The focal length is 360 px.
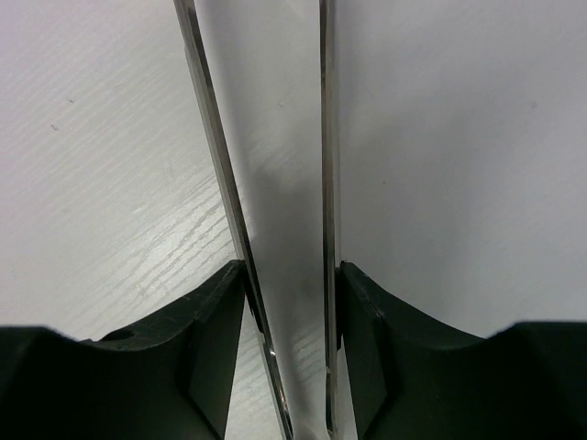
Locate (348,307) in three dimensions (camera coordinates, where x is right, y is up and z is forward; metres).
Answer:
(0.020, -0.030, 0.120)

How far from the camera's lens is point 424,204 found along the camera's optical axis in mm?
146

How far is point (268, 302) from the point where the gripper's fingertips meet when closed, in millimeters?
19

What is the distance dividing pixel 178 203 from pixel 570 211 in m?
0.160

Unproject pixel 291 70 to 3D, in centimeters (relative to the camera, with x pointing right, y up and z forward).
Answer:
(0.0, 5.8, 14.0)

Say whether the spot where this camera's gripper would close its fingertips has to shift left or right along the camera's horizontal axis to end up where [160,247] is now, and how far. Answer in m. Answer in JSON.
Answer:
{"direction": "left", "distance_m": 0.056}

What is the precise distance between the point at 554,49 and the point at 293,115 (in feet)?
0.333

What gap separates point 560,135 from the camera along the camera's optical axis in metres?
0.139

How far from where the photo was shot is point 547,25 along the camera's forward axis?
0.438 ft

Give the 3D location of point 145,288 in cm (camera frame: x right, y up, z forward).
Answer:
(-6.3, -3.0, 15.7)

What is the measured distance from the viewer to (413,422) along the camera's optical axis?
0.206 ft

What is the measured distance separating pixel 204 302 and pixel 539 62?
148 millimetres

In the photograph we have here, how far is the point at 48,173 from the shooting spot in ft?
0.494

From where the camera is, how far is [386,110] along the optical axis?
14.1 centimetres

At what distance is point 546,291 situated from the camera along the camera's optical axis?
150 mm

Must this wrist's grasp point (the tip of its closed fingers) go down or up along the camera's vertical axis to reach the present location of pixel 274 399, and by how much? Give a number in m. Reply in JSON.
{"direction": "down", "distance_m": 0.061}

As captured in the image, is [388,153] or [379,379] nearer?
[379,379]

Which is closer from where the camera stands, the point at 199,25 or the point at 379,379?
the point at 379,379

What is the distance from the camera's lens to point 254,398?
0.163m

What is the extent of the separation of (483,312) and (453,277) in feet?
0.068

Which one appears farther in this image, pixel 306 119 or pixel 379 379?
pixel 306 119

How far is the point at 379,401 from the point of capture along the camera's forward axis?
7.8 cm

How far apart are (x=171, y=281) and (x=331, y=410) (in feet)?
0.300

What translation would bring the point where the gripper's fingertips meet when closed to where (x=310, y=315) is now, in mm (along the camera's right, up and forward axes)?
(9, -21, 6)

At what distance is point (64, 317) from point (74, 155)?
0.073 m
